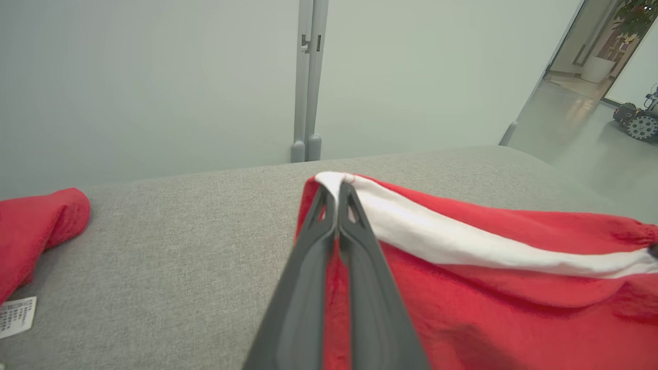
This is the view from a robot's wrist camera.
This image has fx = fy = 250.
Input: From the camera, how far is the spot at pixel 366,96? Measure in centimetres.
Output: 69.2
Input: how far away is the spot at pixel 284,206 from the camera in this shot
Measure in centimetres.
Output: 28.6
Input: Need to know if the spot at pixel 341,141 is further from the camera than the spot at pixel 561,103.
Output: nope
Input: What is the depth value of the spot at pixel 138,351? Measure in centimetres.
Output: 15.6
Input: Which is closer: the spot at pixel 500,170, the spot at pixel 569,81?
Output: spot at pixel 500,170
